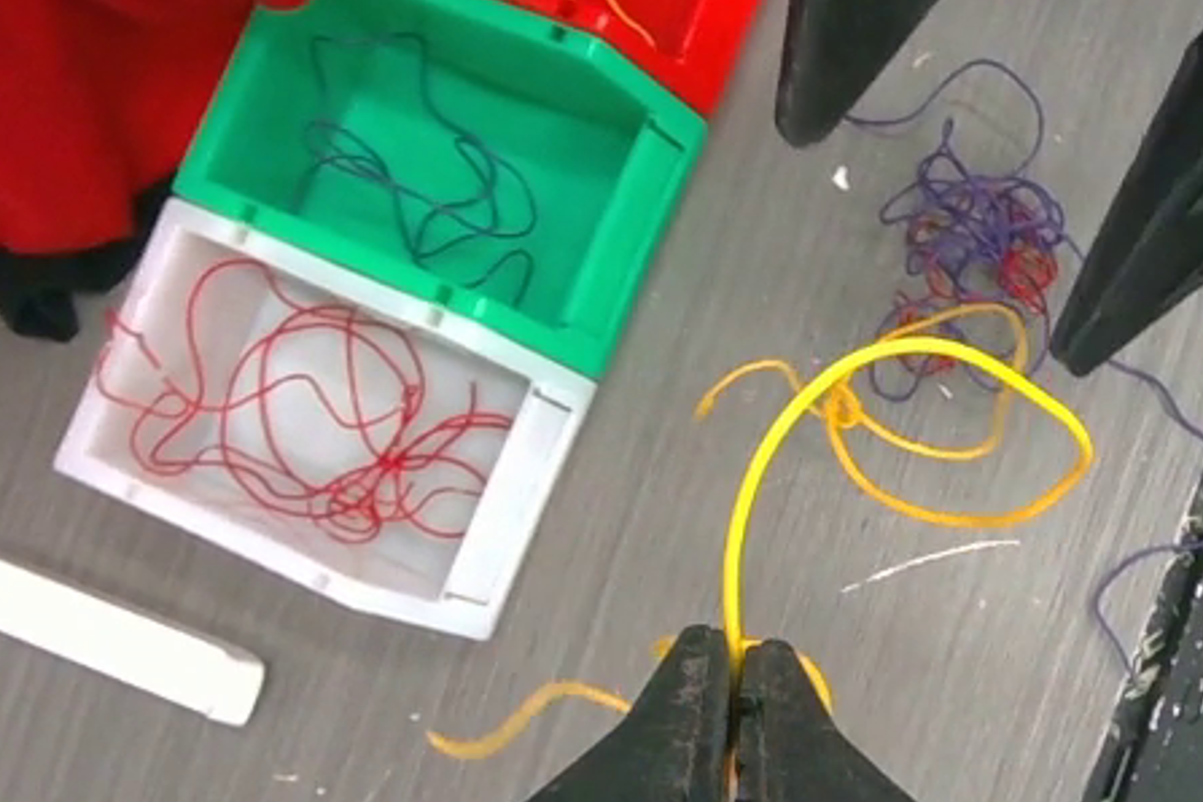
(1) how wide the green plastic bin seen at 440,138 is (cm)? Just the number.
Solution: 11.9
(2) To grasp the white plastic bin seen at 415,579, what opening width is needed (cm)? Just the number.
Solution: 12.0
(3) how long is the thing, the white plastic bin seen at 415,579
I need it in cm. Just the number.
Solution: 18.4
(4) Determine the distance from the green plastic bin seen at 440,138 to the white plastic bin seen at 415,579. I need it in cm. Just the number.
Solution: 20.4
(5) Say the depth of the white plastic bin seen at 415,579. I need it in cm. Just the number.
Solution: 50.8
